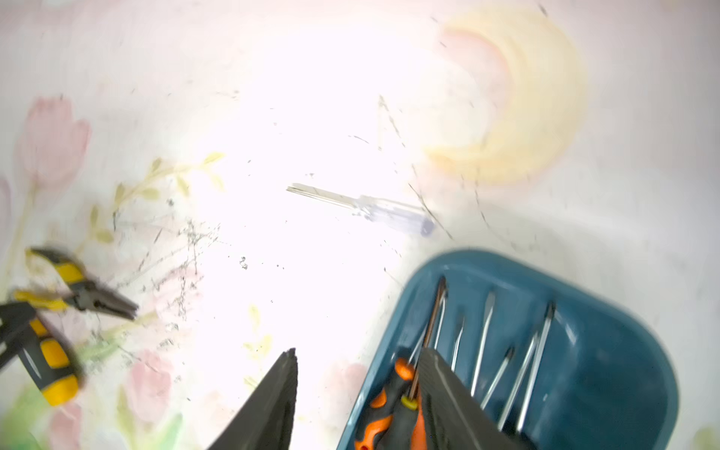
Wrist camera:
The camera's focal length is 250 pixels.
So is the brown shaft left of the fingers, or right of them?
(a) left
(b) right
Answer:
(b)
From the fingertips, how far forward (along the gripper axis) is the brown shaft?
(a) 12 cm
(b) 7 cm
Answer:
(a)
